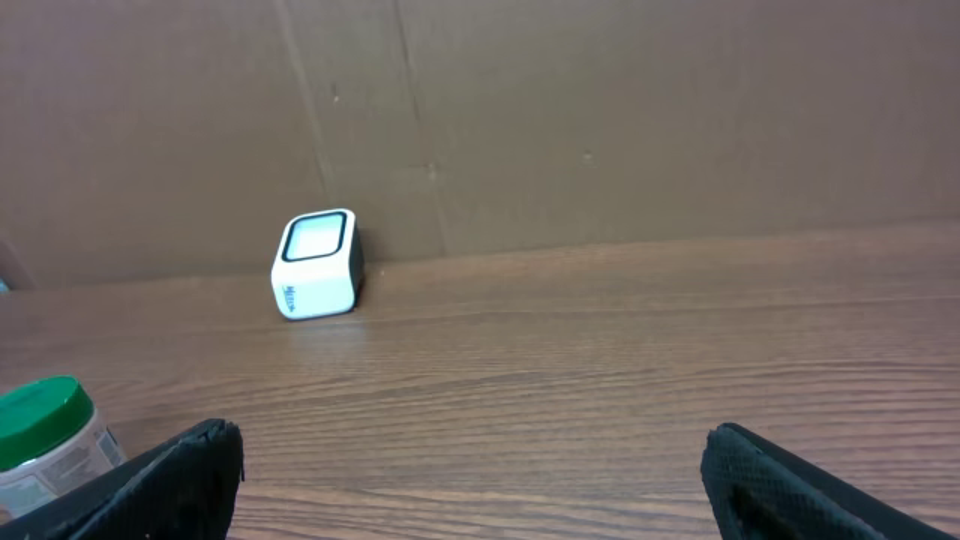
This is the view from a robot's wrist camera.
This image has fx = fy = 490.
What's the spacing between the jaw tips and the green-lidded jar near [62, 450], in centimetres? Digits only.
36.4
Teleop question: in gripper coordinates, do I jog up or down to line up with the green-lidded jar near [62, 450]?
down
